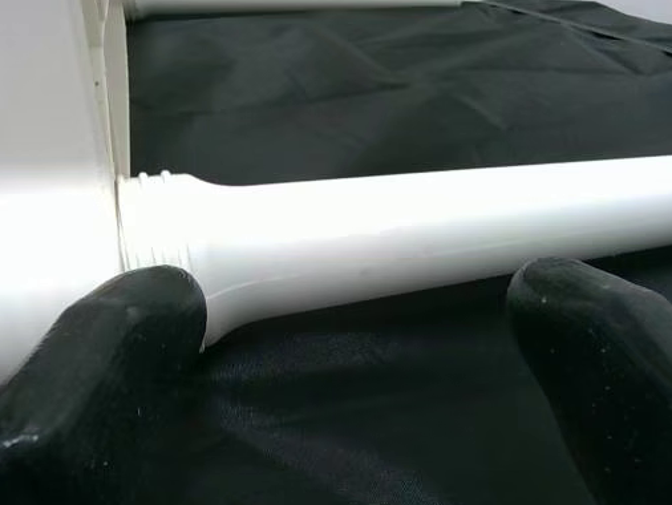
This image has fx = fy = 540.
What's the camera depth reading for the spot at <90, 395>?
around 2.3 inches
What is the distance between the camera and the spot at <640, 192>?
around 6.9 inches
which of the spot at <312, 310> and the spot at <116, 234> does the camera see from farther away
the spot at <312, 310>
